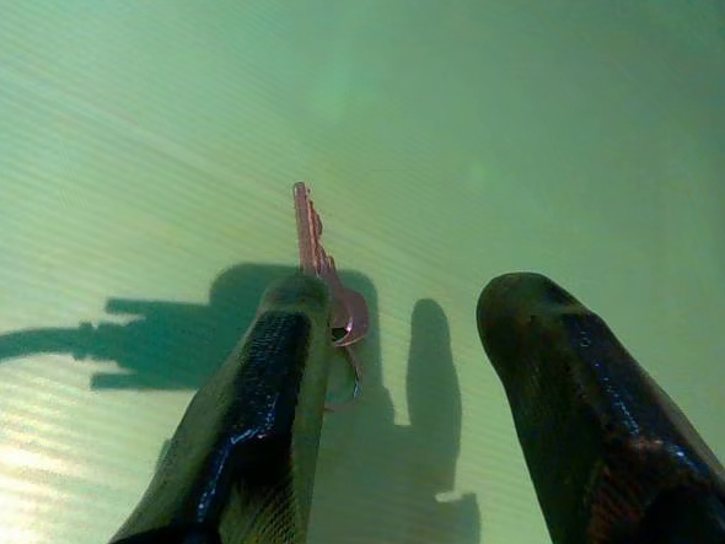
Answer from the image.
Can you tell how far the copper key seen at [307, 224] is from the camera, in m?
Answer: 0.148 metres.
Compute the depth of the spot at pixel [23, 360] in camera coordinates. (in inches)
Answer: 4.3 inches.
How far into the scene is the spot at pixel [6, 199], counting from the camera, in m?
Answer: 0.117 metres.
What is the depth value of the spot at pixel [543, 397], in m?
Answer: 0.075 metres.
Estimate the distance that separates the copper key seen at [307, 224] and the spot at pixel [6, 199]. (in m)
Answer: 0.073 metres.
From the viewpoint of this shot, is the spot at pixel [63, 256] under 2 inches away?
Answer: No.
